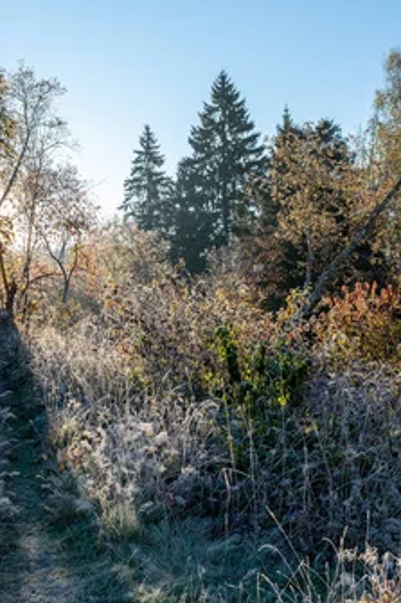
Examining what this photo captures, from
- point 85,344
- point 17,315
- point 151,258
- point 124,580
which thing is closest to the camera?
point 124,580

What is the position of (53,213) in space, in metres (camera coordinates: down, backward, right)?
(-2.63, -16.79, -4.46)

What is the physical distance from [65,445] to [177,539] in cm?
238

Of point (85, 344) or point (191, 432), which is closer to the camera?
point (191, 432)

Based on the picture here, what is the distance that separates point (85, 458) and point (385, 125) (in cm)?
2455

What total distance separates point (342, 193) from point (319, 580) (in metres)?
17.7

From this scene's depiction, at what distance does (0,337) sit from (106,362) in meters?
5.29

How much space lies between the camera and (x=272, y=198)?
20369mm

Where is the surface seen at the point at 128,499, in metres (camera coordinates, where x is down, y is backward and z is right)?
(1.53, -4.17, -0.56)

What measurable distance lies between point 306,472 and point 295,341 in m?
2.40

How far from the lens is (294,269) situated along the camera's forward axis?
19067 mm

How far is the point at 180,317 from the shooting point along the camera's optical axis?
7.03 metres

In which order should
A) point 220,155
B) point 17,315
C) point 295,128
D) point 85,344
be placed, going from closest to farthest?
point 85,344 < point 17,315 < point 295,128 < point 220,155

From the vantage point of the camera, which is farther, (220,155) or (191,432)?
(220,155)

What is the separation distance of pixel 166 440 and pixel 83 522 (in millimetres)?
1027

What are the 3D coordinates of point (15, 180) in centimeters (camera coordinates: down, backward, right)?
(-355, -1652, -551)

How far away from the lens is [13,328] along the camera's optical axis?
12.9 metres

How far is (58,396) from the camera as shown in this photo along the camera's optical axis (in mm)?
7126

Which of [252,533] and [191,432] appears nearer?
[252,533]

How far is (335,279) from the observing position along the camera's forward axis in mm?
17647

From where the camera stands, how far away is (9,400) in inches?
319

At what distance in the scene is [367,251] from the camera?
803 inches

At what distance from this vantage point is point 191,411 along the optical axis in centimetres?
552
